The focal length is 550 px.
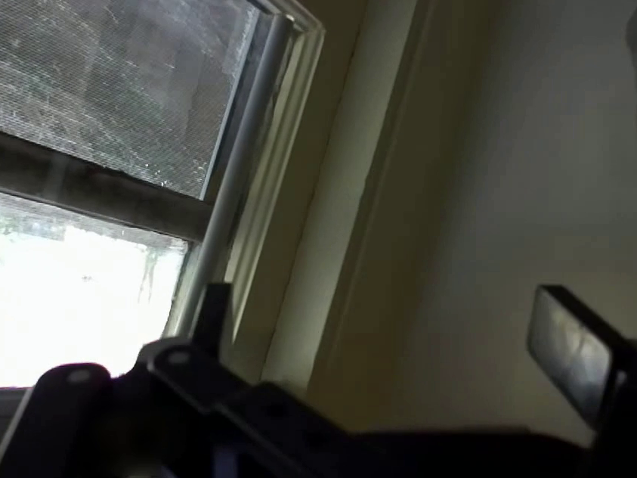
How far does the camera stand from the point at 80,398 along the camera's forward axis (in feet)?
0.323

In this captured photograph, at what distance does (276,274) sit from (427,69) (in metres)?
0.194

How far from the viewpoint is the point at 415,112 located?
0.432 metres

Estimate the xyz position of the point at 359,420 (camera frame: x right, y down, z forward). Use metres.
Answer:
(0.032, 0.142, 0.438)

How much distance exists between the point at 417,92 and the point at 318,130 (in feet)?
0.263

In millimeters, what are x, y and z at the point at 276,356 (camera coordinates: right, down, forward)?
(-32, 89, 417)

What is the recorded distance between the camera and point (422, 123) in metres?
0.438

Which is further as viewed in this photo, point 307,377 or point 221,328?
point 307,377

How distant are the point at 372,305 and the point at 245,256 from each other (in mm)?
104

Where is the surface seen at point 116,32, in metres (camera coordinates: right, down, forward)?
(-0.139, -0.142, 0.374)

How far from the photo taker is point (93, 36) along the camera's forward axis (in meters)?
0.362

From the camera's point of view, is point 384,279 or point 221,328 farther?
point 384,279

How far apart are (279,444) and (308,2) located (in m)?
0.369

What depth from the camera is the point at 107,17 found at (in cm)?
36.7

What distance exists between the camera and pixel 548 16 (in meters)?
0.458

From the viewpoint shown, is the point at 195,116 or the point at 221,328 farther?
the point at 195,116

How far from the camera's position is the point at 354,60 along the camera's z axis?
43.8 cm

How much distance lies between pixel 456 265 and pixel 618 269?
4.33 inches

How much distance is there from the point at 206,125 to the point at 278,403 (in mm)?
379

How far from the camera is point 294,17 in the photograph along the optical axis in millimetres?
411

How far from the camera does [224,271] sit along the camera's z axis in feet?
1.348
